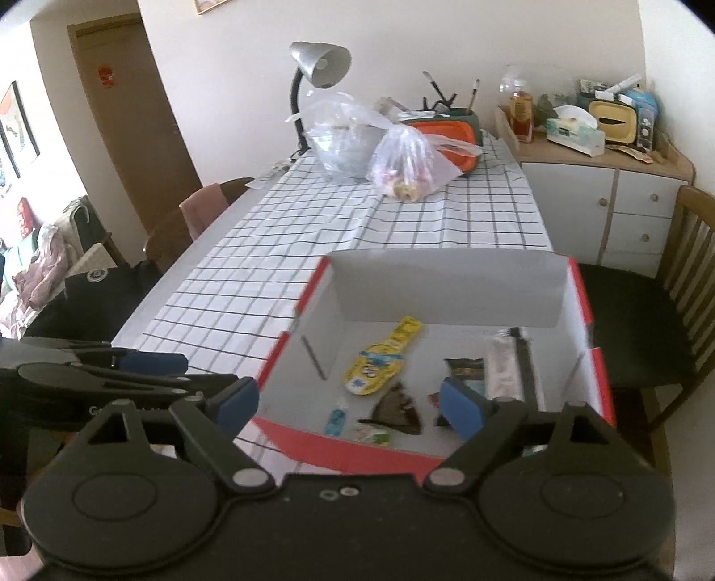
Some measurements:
From the viewpoint of this photo, point column 247, row 364 is 42.5 centimeters away.
Point column 455, row 296 has a depth from the camera of 36.4 centimeters.
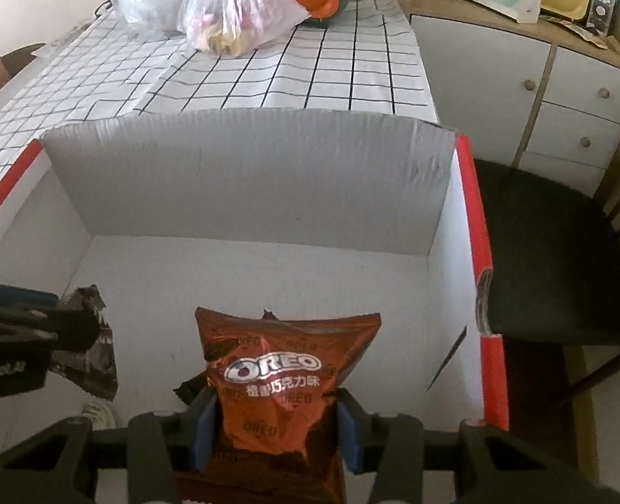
From the viewpoint of this photo, point column 565, row 239 is 70.6 centimeters away.
Point column 28, row 105 has a depth from the camera of 50.3 centimeters.
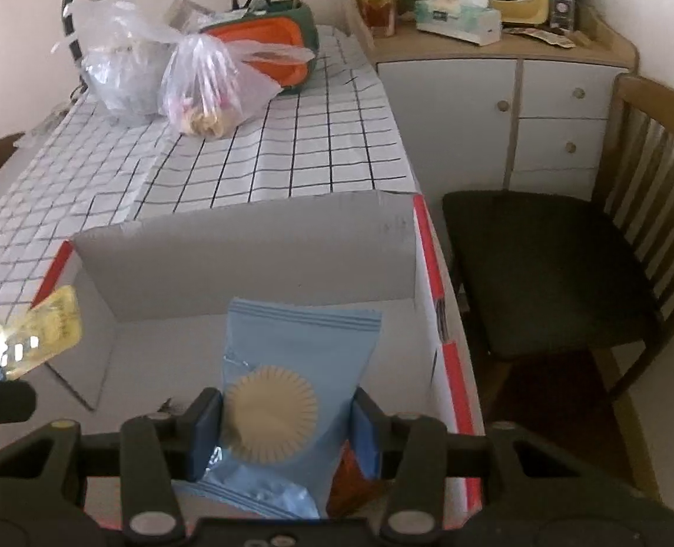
From the viewpoint of this photo, point column 398, row 232 is 31.0 centimeters away.
Point column 285, row 162 has a depth from the camera of 53.5 centimeters.
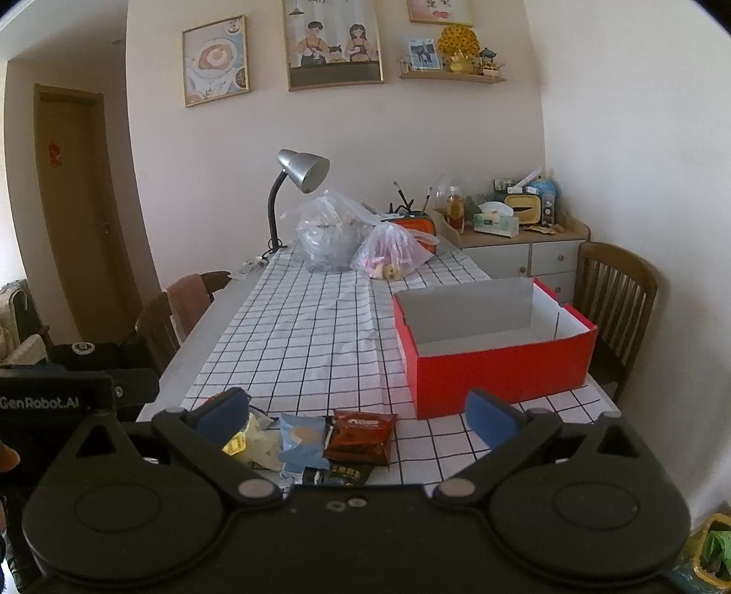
From the viewpoint of this photo, point column 356, row 111 is 118.9 centimeters away.
Point column 369, row 280 has a depth from the camera of 94.2 centimeters.
